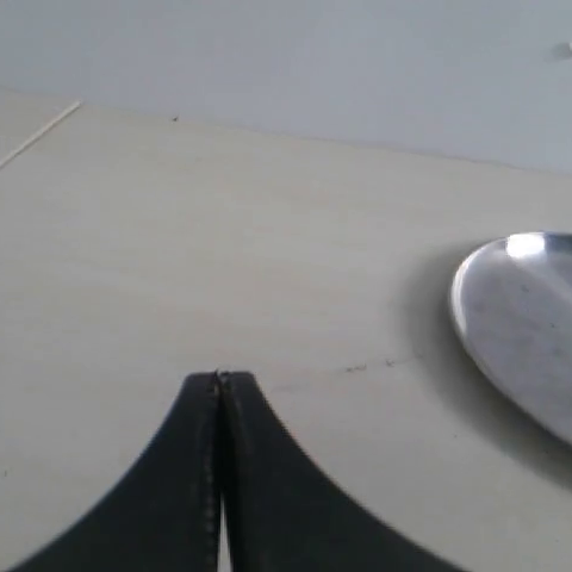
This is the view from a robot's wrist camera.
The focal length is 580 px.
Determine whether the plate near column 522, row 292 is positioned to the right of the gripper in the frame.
yes
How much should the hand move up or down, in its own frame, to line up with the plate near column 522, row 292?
down by 10.8 centimeters
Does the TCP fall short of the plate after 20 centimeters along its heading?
yes
